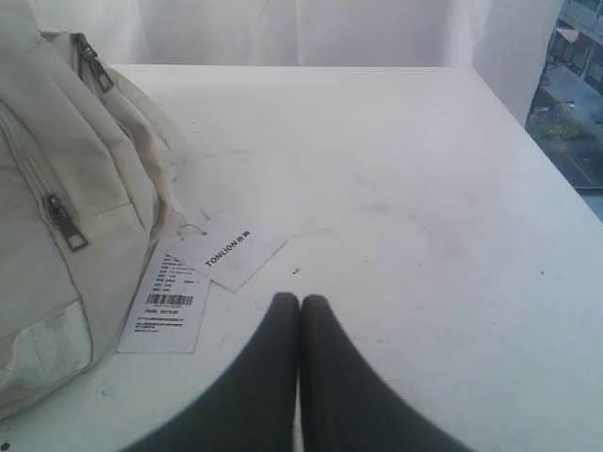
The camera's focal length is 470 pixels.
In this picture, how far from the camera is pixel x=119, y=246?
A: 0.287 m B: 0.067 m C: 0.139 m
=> A
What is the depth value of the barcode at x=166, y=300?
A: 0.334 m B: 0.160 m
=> A
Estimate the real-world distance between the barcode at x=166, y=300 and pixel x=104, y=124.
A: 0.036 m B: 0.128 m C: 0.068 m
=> B
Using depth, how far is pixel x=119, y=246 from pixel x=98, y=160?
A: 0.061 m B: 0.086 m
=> A
